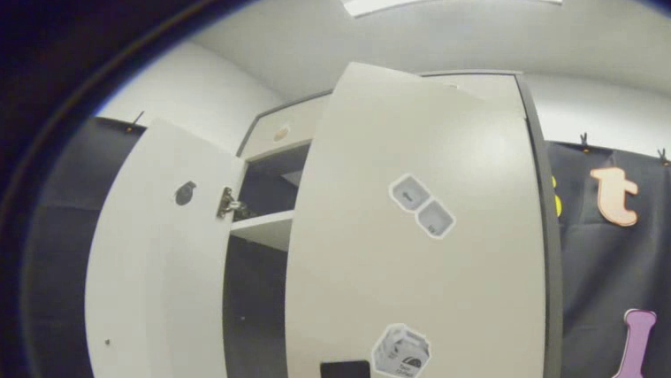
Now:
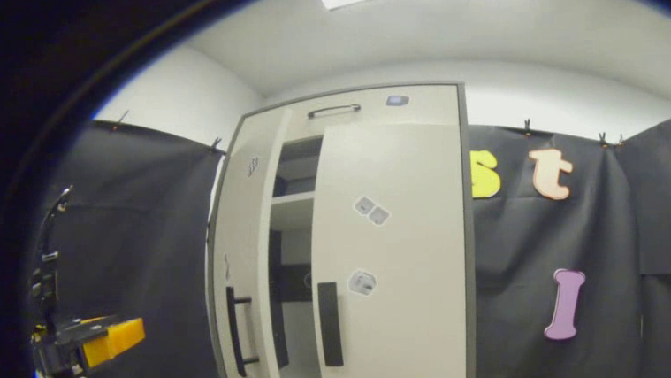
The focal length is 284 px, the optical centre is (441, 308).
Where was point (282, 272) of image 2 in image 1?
hidden
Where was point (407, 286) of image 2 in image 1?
[468, 350]
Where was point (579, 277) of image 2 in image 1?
[650, 317]
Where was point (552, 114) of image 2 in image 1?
[606, 131]
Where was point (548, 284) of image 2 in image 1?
[617, 326]
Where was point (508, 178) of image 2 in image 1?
[570, 201]
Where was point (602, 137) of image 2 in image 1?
[662, 154]
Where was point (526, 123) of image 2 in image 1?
[583, 138]
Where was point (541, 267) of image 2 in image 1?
[609, 306]
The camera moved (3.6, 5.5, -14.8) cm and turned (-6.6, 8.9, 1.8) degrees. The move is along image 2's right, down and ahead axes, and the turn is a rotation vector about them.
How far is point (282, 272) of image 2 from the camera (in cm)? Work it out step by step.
Same point in image 1: hidden, so can't triangulate
Depth by eye ≈ 69.9 cm
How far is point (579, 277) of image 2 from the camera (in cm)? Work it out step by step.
Same point in image 1: (650, 317)
Lens distortion: too large to triangulate
Depth by eye ≈ 99.9 cm
